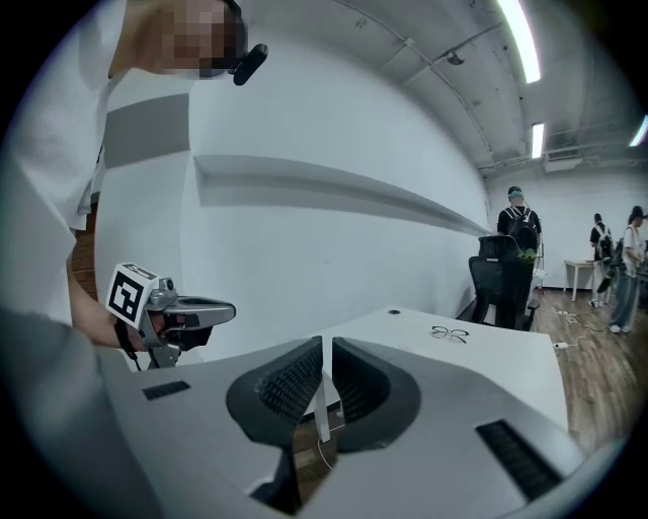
camera depth of the point at (428, 336): 49.5 cm.
sensor-to-point at (250, 287) distance: 64.7 cm.
the point at (430, 304) depth beyond the point at (208, 239): 81.3 cm.
the point at (447, 307) distance from lens: 160.4 cm.
3D distance between the point at (250, 287) and the point at (447, 307): 216.3 cm.
depth reading for the point at (326, 140): 61.8 cm.
